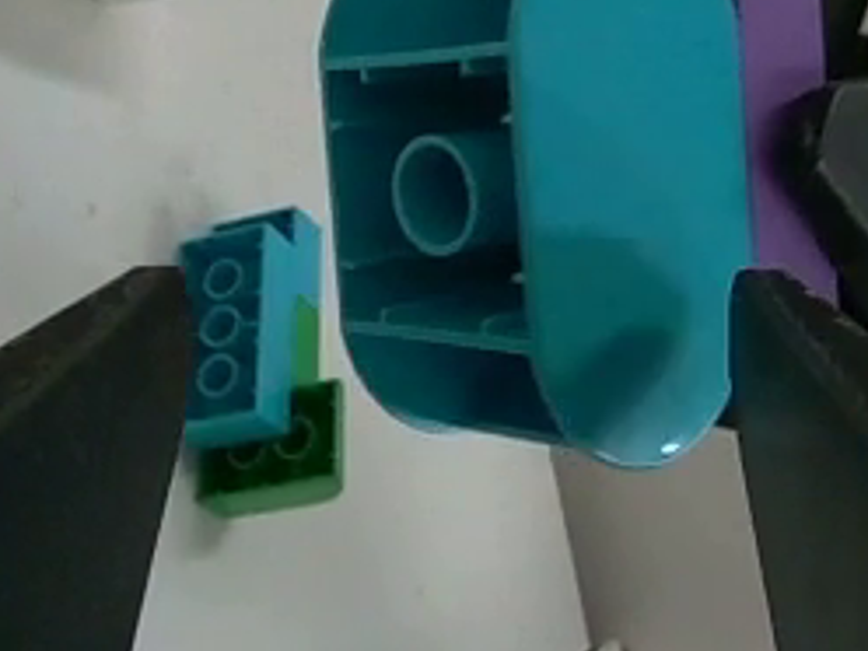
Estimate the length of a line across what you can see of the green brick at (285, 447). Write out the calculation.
Actual size ≈ 4.5 cm
Edge pixels: (199, 461), (341, 439)
Apparent size = √((341 − 199)² + (461 − 439)²) = 144 px
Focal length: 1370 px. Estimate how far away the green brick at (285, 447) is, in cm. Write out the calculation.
Depth = focal length × actual size ÷ apparent size = 1370 × 4.5 ÷ 144 = 42.8 cm
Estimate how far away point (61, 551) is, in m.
0.11
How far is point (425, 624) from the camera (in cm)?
54.8
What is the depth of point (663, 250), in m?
0.15
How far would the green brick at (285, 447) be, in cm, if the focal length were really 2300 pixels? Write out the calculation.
Depth = focal length × actual size ÷ apparent size = 2300 × 4.5 ÷ 144 = 71.9 cm
